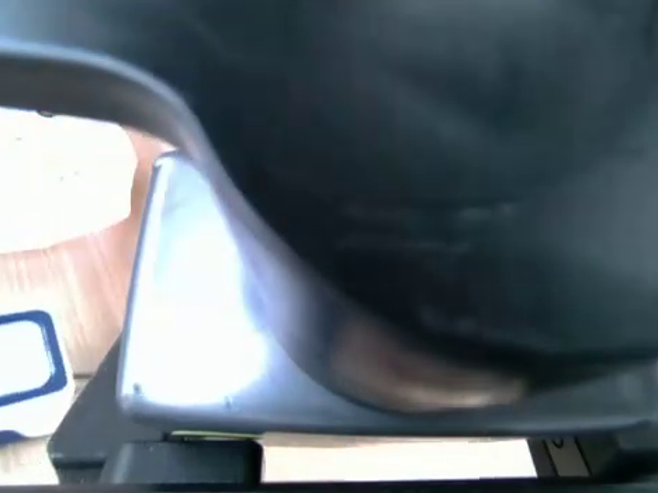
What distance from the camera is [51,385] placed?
391mm

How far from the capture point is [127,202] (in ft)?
2.05

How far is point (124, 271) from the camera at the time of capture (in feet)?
1.88

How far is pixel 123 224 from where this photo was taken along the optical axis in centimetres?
62.8
